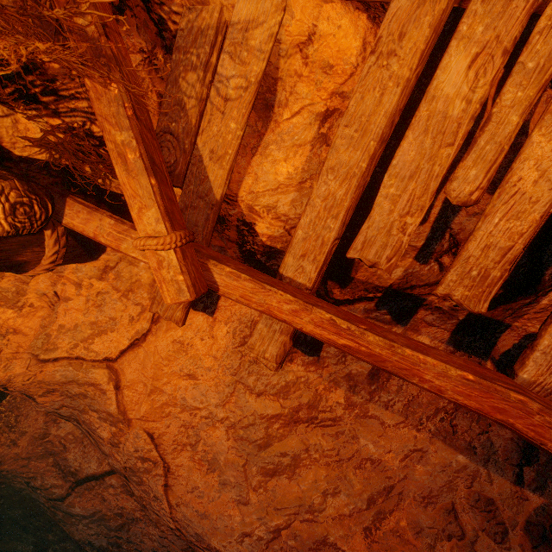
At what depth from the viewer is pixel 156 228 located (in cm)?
132

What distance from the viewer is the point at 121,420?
7.70 feet

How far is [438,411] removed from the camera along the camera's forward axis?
2045mm

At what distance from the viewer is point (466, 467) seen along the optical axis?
6.64 ft

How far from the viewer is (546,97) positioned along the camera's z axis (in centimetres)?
161

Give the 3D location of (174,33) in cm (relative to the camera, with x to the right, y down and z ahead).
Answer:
(-55, -133, 151)

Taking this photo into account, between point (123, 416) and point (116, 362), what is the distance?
1.55 feet

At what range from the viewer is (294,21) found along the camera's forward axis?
1.35m

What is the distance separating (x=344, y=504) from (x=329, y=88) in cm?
288

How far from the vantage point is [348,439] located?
2.20m

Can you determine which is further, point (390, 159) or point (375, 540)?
point (375, 540)

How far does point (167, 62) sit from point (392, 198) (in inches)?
59.1

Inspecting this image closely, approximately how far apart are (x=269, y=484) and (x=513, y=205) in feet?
8.25

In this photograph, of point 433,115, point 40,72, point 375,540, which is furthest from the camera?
point 375,540

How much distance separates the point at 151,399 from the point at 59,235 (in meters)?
1.44

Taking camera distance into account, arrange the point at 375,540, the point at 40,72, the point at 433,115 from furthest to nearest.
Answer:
the point at 375,540
the point at 40,72
the point at 433,115

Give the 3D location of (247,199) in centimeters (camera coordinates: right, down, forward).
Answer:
(-17, -47, 171)

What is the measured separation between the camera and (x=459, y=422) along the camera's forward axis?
202 cm

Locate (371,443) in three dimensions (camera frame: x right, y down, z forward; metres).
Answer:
(0.74, 1.31, 2.15)

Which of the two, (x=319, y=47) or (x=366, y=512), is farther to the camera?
(x=366, y=512)

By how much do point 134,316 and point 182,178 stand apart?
1225mm

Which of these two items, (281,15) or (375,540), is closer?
(281,15)

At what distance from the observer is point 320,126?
5.21ft
